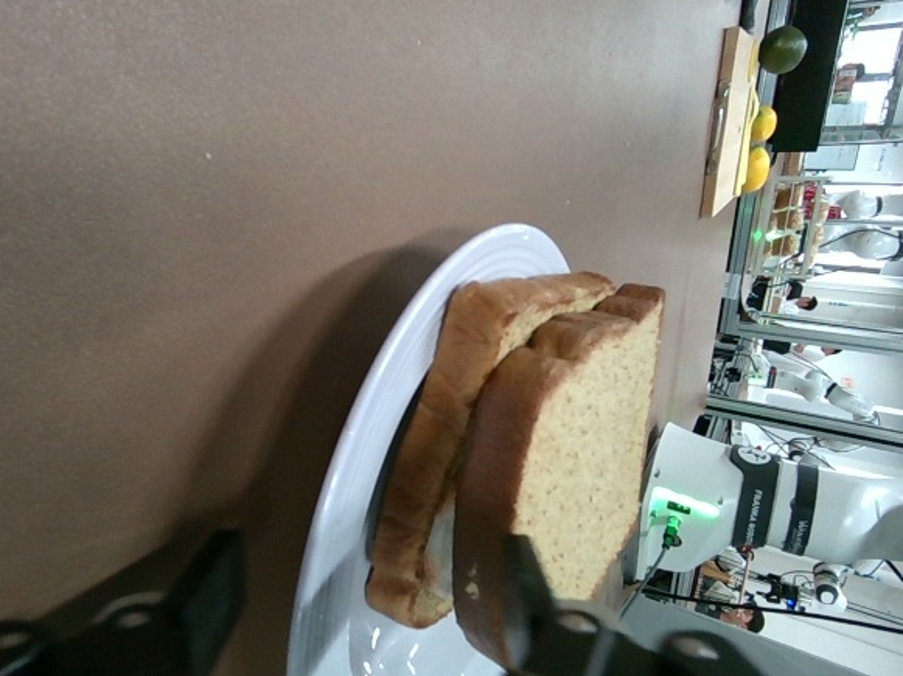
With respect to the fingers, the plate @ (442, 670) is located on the right.
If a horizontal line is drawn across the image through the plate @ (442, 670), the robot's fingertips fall above it.
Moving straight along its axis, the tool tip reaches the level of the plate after 7.5 cm.
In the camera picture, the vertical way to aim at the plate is down.
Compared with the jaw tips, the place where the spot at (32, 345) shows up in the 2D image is higher.
